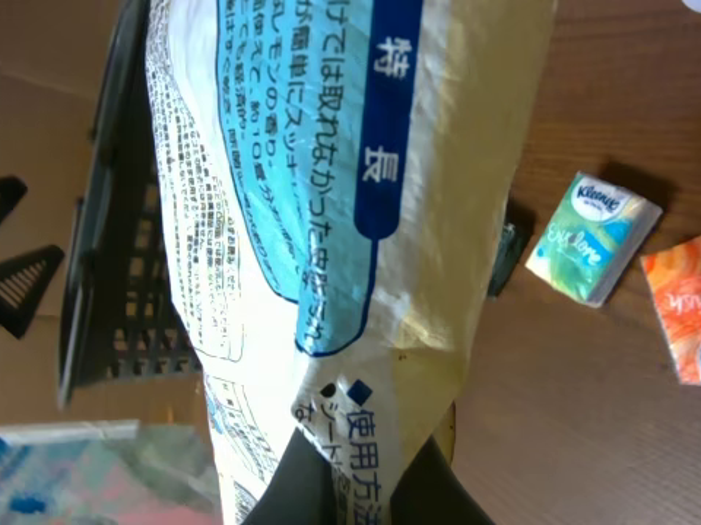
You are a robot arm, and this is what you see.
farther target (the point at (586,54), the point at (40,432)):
the point at (40,432)
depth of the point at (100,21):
79.6 centimeters
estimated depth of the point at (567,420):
32.0 centimeters
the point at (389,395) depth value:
6.7 centimeters
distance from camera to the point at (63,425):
86.7 centimeters
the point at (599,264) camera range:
29.0 centimeters
